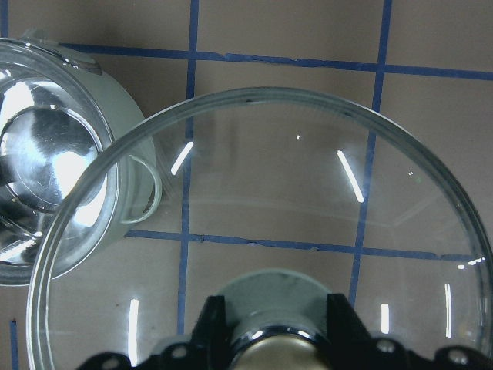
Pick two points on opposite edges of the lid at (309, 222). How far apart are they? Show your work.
Physical size ≈ 22.0 cm
Edge pixels: (49, 232), (478, 217)
Apparent size = √((478 − 49)² + (232 − 217)²) = 429 px
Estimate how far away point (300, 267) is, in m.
0.49
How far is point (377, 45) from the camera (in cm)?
43.9
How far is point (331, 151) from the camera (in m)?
0.45
